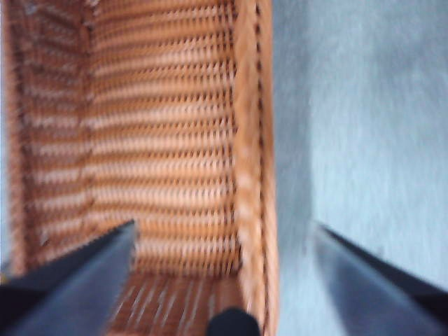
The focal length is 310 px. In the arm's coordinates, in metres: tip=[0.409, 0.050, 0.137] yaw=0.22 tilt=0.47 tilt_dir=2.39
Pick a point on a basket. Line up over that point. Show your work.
Basket: pixel (138, 110)
Going straight down, the gripper lands at: (257, 210)
Gap right in the picture: about -0.107 m
Gap up in the picture: about 0.073 m
Picture right, in the arm's axes = (cos(yaw), sin(yaw)) = (cos(0.22), sin(0.22)) = (0.976, 0.218)
Picture up, in the arm's axes = (-sin(yaw), cos(yaw)) = (-0.218, 0.976)
Move = gap right * picture right + gap up * picture up = -0.107 * (0.976, 0.218) + 0.073 * (-0.218, 0.976) = (-0.120, 0.048) m
Goal = tip + move = (0.409, 0.050) + (-0.120, 0.048) = (0.289, 0.098) m
Length of the move = sqrt((-0.120)^2 + 0.048^2) = 0.129 m
Lined up already (within 0.02 m)? 0.129 >= 0.02, so no
